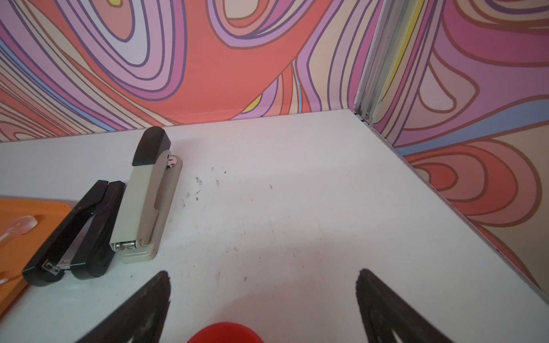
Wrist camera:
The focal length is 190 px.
Prompt: The stapler at (x=138, y=230) — real length?
Response: 145 millimeters

